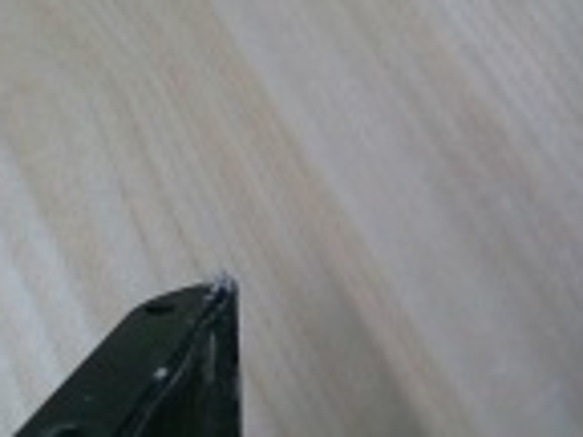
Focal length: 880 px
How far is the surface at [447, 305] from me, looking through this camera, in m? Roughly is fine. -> That's 0.13 m.
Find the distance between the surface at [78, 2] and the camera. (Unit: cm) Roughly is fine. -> The depth is 16 cm.
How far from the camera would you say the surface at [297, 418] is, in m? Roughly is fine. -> 0.13 m or so.
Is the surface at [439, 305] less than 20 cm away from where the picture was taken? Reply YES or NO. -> YES
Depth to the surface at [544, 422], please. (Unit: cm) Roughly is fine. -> About 12 cm from the camera.
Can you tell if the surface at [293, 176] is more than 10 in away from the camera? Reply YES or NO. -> NO
